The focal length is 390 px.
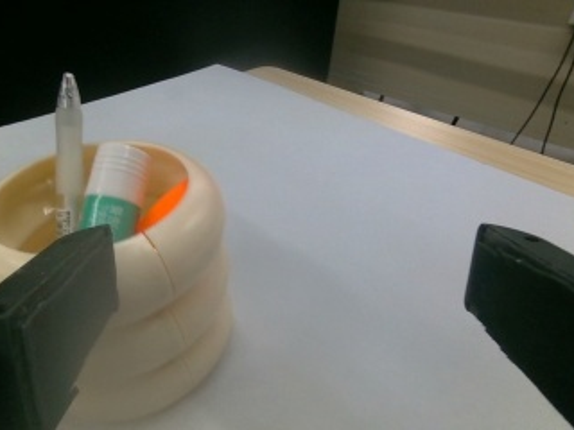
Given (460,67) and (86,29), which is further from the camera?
(460,67)

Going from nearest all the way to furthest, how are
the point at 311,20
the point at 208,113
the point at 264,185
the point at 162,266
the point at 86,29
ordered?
the point at 162,266 < the point at 264,185 < the point at 208,113 < the point at 86,29 < the point at 311,20

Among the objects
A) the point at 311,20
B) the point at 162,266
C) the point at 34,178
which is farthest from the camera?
the point at 311,20

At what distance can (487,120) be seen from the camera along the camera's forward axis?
1.410 metres

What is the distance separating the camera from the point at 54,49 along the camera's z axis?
678 millimetres

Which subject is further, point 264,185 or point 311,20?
point 311,20

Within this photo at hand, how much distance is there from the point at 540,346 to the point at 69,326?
0.088 metres

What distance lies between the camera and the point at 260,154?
369 mm

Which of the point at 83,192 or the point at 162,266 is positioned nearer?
the point at 162,266

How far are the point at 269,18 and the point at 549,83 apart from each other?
0.865m

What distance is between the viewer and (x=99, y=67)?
0.752 meters

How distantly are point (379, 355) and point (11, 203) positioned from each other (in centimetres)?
19.0

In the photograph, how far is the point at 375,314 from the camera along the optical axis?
0.229 meters

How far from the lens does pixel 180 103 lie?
0.464 meters

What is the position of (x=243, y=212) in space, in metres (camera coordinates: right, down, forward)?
(-0.035, -0.002, 0.299)

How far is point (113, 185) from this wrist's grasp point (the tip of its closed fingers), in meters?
0.092

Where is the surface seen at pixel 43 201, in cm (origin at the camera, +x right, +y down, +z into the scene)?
(-11.5, -0.6, 17.5)

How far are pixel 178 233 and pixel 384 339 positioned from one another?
0.135 m

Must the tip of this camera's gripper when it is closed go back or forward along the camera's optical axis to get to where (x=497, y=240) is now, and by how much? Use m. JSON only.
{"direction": "back", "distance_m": 0.026}

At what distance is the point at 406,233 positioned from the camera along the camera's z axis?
0.285m

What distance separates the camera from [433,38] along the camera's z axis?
1421 millimetres

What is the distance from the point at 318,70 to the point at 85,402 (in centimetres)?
129.1

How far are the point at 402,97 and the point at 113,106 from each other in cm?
136.9

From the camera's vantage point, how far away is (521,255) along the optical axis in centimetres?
8.1

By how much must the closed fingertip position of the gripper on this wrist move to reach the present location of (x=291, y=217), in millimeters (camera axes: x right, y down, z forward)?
(3, -4, 183)

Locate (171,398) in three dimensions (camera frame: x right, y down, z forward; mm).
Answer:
(-52, 82, 169)

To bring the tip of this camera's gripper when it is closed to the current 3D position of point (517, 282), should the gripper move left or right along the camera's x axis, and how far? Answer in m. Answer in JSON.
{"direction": "right", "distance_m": 0.046}
